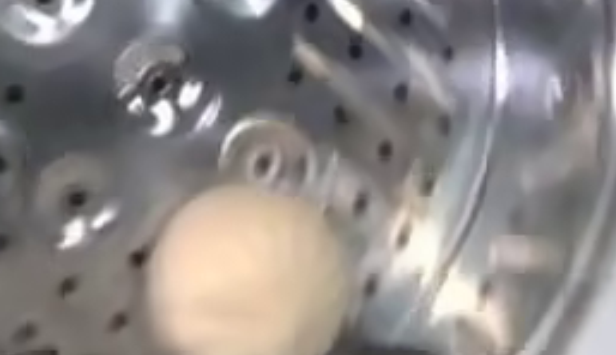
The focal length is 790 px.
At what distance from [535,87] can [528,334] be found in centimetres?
9.0

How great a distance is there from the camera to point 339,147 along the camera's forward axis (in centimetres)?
30.5

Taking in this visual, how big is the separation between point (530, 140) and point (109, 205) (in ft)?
0.512

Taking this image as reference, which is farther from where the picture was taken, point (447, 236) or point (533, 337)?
point (447, 236)

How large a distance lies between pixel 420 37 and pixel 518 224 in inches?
3.11

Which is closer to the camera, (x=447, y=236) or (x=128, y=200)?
(x=128, y=200)

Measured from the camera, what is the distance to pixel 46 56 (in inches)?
10.35

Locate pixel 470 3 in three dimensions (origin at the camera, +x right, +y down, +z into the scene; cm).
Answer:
(5.9, -6.5, 30.9)

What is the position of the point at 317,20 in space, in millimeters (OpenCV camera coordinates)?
(2, -58, 298)

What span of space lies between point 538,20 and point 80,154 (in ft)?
0.559

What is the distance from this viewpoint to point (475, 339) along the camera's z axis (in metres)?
0.290

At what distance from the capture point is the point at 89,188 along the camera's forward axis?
0.893ft

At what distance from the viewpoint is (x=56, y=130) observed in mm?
266

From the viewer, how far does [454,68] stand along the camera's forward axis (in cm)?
31.5

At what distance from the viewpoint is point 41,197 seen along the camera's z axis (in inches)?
10.49

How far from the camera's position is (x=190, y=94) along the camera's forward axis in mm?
282

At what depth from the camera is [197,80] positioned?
0.928 feet

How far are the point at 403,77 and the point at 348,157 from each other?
0.037 m

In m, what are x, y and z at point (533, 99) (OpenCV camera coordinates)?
(0.080, -0.028, 0.305)

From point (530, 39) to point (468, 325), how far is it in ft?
0.347
